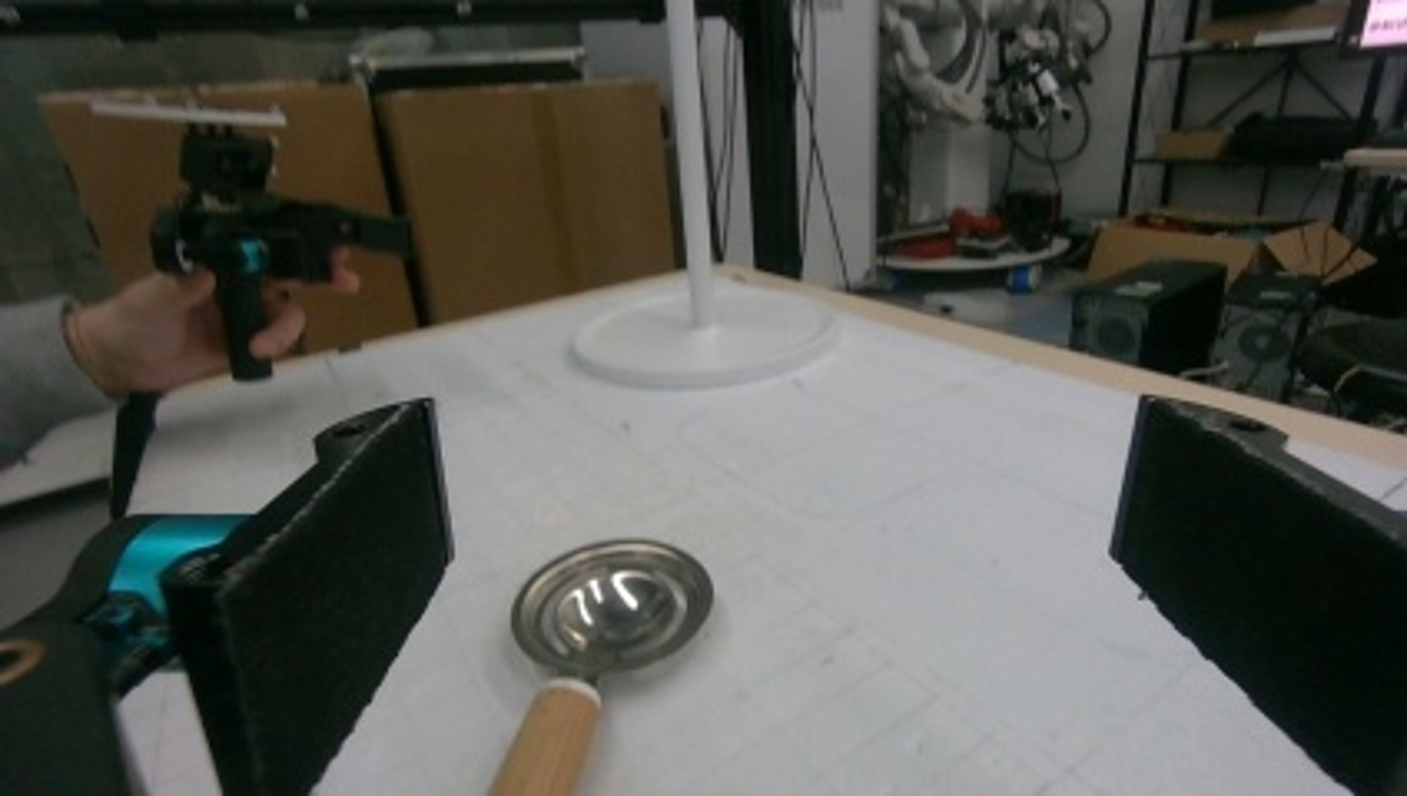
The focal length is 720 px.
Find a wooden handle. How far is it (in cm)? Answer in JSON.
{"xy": [565, 708], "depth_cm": 21.0}
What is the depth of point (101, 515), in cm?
177.3
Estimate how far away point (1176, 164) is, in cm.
277.9
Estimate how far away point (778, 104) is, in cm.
139.5
